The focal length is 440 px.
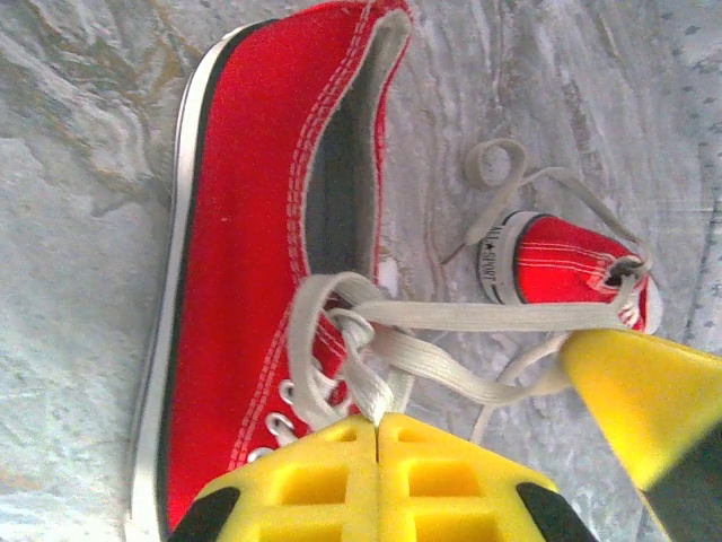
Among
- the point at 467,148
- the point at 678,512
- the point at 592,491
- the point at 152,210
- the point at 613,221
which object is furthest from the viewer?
the point at 592,491

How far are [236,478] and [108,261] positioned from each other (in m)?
0.111

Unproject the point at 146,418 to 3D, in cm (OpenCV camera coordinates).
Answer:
(-7.5, 5.0, 14.9)

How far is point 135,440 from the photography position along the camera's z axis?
0.496 ft

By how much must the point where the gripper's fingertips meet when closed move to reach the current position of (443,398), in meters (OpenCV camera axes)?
(0.047, 0.043, 0.182)

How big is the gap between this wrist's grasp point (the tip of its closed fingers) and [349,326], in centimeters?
3.1

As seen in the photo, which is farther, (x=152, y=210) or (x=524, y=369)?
(x=524, y=369)

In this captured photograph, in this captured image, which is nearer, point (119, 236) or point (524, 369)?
point (119, 236)

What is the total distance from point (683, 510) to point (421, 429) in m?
0.067

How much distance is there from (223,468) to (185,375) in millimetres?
31

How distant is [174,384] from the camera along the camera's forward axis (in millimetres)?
145

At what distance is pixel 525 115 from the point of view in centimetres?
30.7

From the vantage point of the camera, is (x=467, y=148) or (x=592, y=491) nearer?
(x=467, y=148)

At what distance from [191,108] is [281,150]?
4.9 centimetres

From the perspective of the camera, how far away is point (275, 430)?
0.130m

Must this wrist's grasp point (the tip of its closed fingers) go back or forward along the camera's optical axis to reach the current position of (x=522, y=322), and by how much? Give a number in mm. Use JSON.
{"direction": "forward", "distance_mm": 26}

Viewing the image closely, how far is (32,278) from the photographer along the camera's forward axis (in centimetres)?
13.4

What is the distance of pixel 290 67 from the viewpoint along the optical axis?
12.9 cm

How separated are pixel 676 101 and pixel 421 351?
581 mm

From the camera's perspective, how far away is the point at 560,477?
0.399 m

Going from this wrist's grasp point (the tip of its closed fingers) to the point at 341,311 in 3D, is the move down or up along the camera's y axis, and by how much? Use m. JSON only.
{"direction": "up", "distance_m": 0.025}

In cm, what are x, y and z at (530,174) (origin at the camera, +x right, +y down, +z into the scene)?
(11.8, -7.0, 31.7)

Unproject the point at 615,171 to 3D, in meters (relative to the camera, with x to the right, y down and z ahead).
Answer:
(0.237, -0.096, 0.419)

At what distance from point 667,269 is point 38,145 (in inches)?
25.23

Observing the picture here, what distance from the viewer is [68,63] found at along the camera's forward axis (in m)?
0.135

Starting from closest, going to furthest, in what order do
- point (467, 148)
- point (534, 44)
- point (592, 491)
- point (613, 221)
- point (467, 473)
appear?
point (467, 473)
point (467, 148)
point (534, 44)
point (613, 221)
point (592, 491)

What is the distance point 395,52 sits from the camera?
0.128 meters
